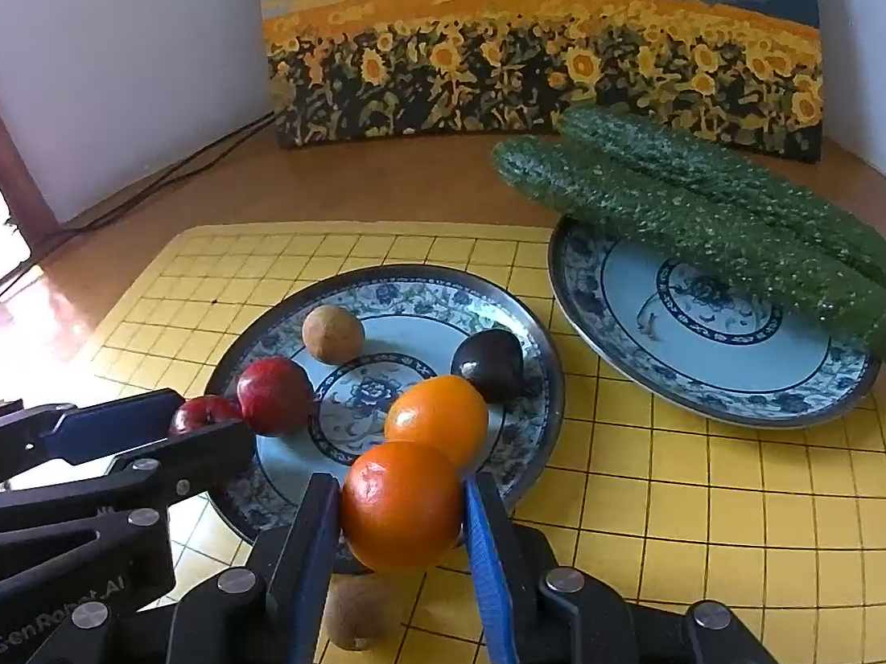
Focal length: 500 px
(1) If a scanner read this picture from top to bottom, which of the orange located at (401, 496) or the dark fruit located at (490, 358) would get scanned first? Format: JSON
Solution: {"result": "the dark fruit"}
(2) After turning the image a quarter turn clockwise, would the tan fruit located at (333, 333) sit below or above the dark fruit located at (490, 358)? Format: JSON
Solution: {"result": "above"}
(3) If paper is unrolled rightward across the image from beyond both, which of the dark fruit located at (490, 358) or the tan fruit located at (333, 333) vanishes under it first? Format: JSON
Solution: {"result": "the tan fruit"}
(4) If the gripper traveled in a straight line from the camera to each object, which trip would be longer, the dark fruit located at (490, 358) or the orange located at (401, 496)? Format: JSON
Solution: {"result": "the dark fruit"}
